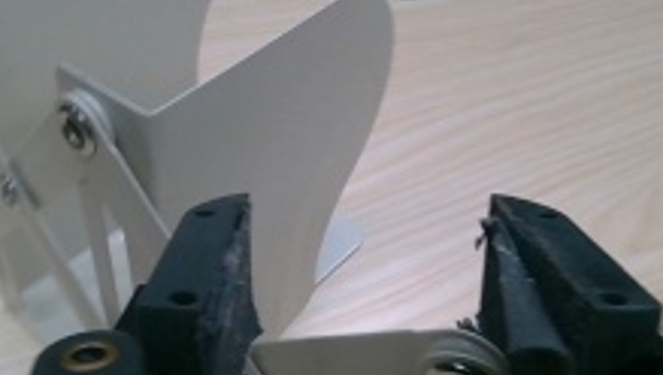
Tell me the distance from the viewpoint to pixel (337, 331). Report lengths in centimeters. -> Pixel (337, 331) lies at roughly 27.0 centimeters from the camera.
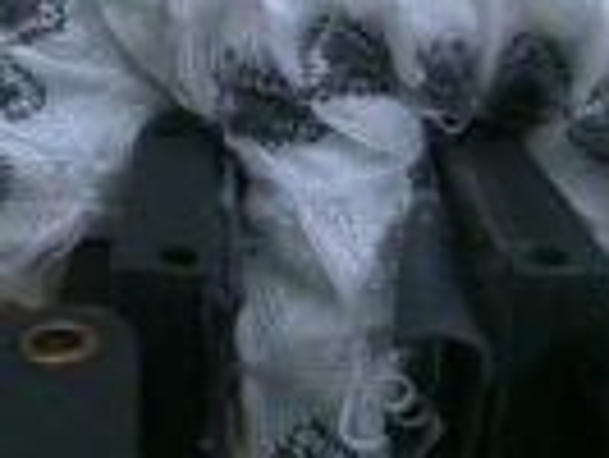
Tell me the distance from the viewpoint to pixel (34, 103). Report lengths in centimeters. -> Pixel (34, 103) lies at roughly 9.7 centimeters from the camera.
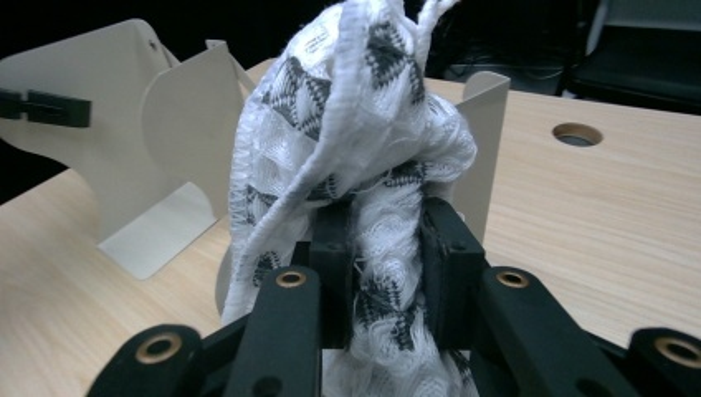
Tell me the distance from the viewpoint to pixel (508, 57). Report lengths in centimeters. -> Pixel (508, 57) lies at roughly 194.9 centimeters from the camera.
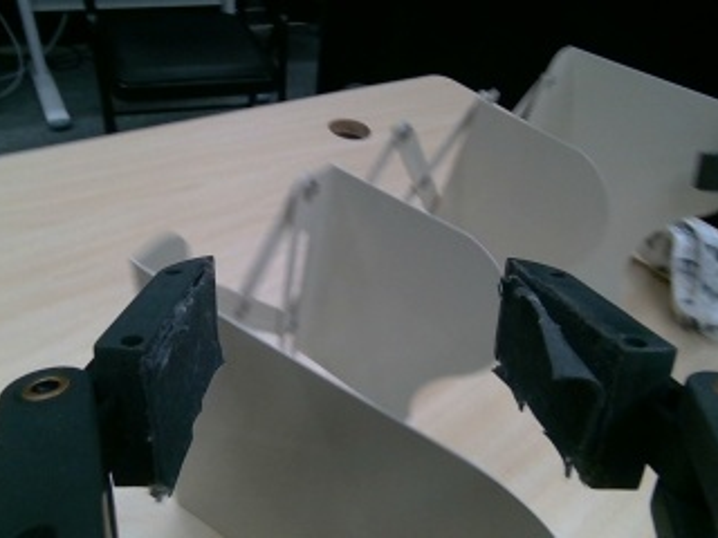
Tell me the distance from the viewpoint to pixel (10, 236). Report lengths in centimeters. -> Pixel (10, 236) lies at roughly 35.0 centimeters from the camera.
